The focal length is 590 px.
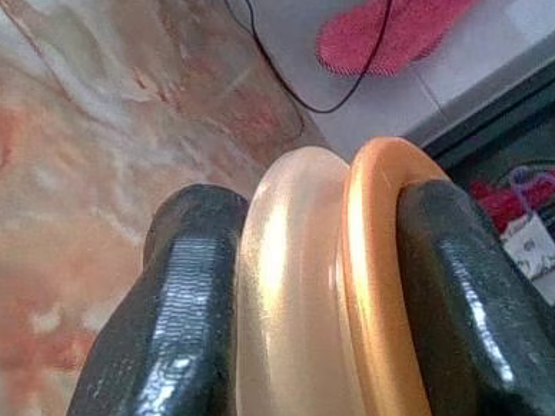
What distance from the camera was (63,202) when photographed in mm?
263

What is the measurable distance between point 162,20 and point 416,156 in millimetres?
483

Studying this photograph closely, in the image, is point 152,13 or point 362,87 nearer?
point 152,13

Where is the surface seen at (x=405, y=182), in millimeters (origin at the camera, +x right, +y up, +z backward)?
(22, 4, -99)

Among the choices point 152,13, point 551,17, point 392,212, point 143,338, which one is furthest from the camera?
point 551,17

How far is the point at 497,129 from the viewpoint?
0.84 metres

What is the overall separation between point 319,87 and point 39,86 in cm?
61.1

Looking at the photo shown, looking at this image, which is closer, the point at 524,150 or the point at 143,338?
the point at 143,338

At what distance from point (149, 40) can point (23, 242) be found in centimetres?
29.0

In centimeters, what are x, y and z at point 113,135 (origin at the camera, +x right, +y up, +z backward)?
(-9.5, 4.3, -33.7)

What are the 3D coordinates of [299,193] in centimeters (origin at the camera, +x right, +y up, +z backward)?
(0.3, 0.2, -8.8)

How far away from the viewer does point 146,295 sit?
0.226 feet

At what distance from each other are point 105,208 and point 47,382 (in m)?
0.11

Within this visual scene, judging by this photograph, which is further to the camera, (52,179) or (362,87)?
(362,87)

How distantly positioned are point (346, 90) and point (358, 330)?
0.82 m

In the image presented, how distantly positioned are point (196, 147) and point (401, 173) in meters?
0.34

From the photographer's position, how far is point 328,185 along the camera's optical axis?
95mm

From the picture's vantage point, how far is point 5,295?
205 millimetres

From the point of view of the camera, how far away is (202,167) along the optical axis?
41.8 centimetres

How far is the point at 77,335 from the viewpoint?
22.2 cm

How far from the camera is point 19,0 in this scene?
0.33 m

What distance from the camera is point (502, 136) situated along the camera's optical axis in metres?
0.85

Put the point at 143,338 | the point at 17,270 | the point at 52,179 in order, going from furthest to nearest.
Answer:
the point at 52,179, the point at 17,270, the point at 143,338
